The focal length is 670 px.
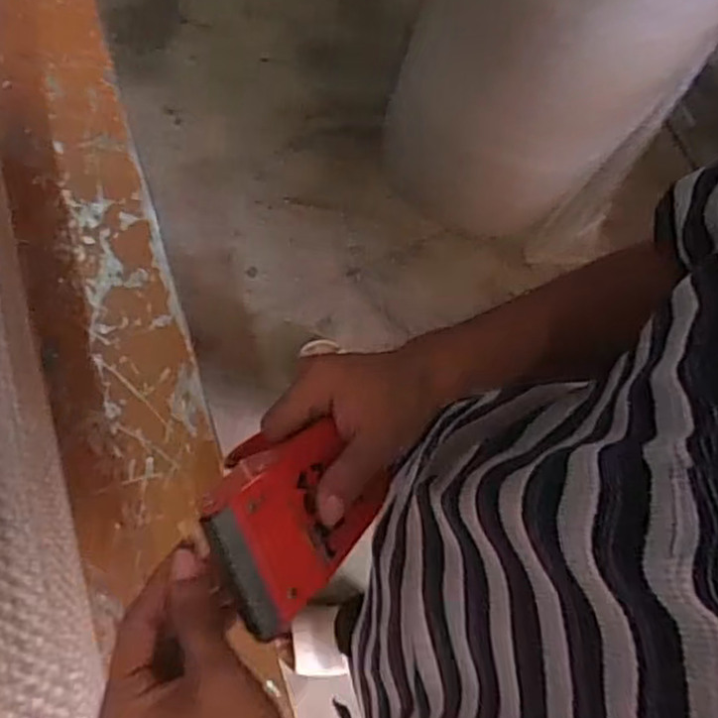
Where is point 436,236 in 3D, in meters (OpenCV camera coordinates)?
(0.185, -0.323, 1.699)

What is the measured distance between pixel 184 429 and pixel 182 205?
3.506ft

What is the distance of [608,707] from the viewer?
1.024 feet

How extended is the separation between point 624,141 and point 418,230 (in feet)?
1.652

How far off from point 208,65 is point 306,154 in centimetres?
37.2

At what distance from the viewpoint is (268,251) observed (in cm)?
161.7

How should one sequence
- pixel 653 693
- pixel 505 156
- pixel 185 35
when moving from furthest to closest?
1. pixel 185 35
2. pixel 505 156
3. pixel 653 693

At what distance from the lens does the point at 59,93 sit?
0.752 meters

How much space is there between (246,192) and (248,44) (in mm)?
425

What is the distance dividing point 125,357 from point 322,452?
365 mm

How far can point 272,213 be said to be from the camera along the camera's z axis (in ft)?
5.432

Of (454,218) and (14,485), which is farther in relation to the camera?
(454,218)

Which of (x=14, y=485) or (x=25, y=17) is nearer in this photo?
(x=14, y=485)

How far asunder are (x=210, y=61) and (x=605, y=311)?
1.529 m

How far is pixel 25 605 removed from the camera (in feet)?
1.319

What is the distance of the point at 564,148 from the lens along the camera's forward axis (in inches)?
52.12

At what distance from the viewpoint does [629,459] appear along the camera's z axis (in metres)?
0.321

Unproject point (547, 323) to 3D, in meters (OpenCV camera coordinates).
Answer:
(0.119, -0.029, 0.463)

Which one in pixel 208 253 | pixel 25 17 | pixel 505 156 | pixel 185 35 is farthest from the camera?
pixel 185 35

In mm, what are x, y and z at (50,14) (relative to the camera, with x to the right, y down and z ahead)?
(-415, -465, 794)

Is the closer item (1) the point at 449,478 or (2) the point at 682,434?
(2) the point at 682,434

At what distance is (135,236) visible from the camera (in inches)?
28.47

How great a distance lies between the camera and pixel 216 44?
1644 millimetres
